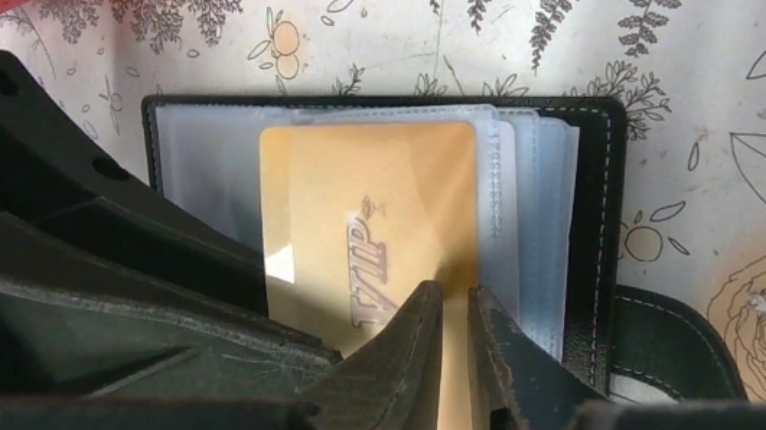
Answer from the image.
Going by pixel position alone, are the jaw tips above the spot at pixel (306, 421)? yes
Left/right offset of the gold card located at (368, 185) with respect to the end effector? left 21 mm
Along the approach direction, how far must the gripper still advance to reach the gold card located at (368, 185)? 23 mm
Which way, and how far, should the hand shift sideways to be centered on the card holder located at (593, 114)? right 31 mm
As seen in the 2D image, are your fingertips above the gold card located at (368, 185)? no
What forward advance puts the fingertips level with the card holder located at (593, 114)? 25 mm
